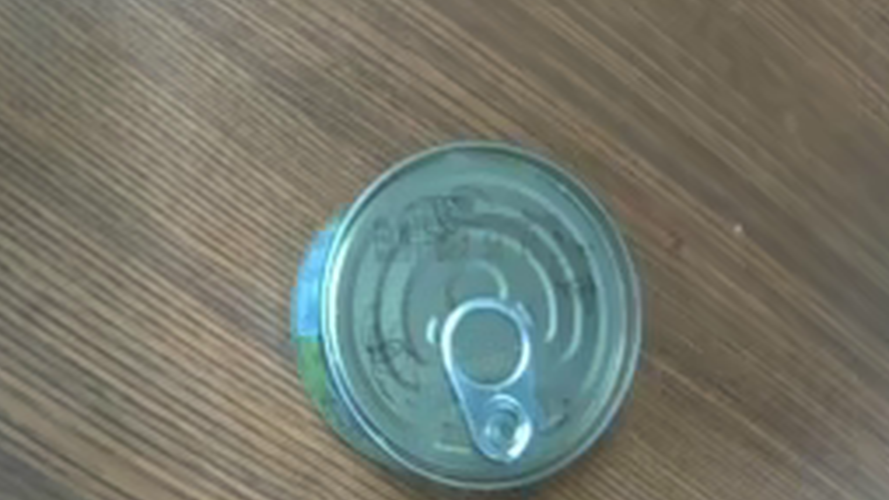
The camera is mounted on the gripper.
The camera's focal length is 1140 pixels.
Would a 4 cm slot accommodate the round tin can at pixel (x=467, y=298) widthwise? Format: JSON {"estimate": false}
